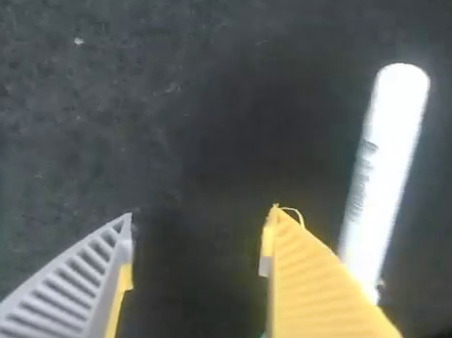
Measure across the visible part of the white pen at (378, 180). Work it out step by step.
Actual span: about 1.6 cm
Endpoints: (353, 174), (404, 187)
Span in pixels = sqrt((404 - 353)^2 + (187 - 174)^2) = 53 px
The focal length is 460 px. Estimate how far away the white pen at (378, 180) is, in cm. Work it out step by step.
Depth = focal length * actual span / span in pixels = 460 * 1.6 / 53 = 13.9 cm
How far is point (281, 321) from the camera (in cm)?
8.5
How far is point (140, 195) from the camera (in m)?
0.149
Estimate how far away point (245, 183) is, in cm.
14.6
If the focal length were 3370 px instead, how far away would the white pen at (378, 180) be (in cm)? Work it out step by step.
Depth = focal length * actual span / span in pixels = 3370 * 1.6 / 53 = 101.7 cm
